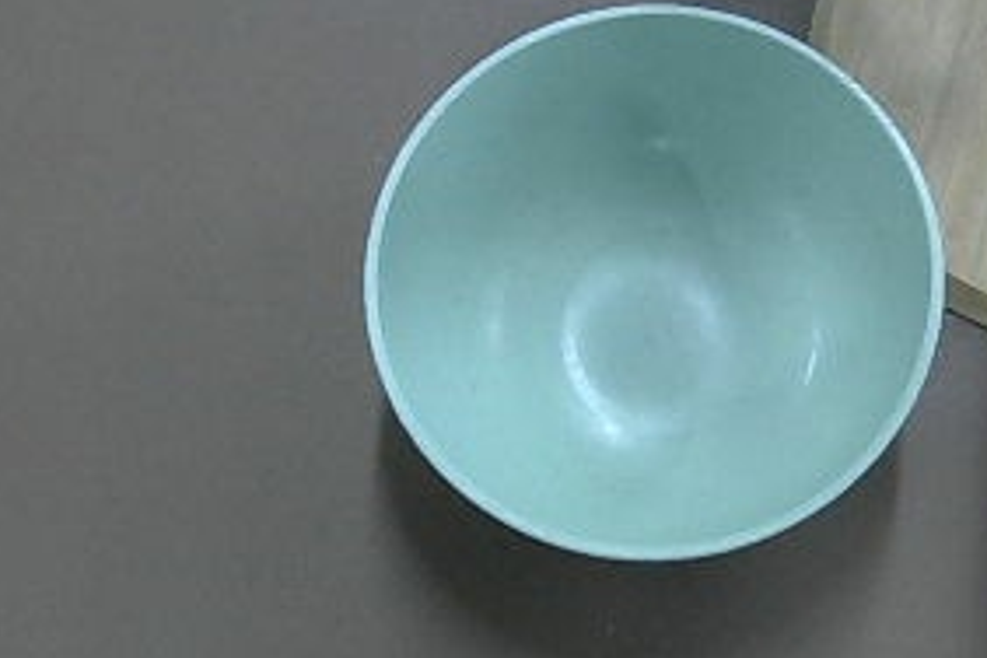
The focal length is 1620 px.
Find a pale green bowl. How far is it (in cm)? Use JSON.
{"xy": [656, 246], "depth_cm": 42.7}
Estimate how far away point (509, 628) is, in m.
0.418
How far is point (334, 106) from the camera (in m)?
0.448
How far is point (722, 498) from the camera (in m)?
0.397
